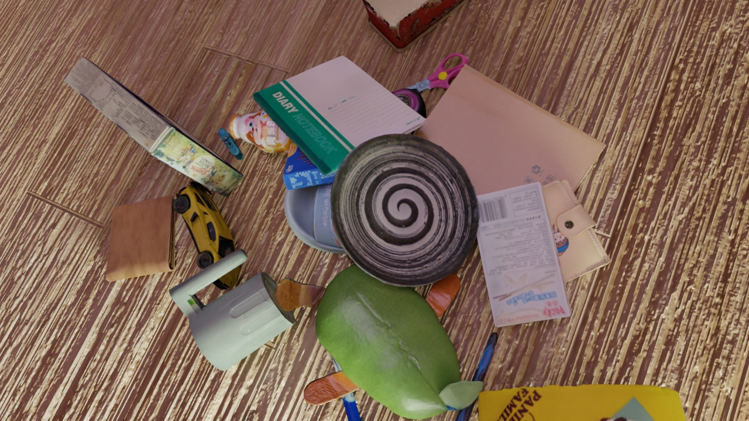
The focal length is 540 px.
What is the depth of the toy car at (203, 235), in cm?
72.1
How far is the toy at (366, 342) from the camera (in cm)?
61.8
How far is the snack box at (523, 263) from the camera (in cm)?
62.5
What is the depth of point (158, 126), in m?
0.70
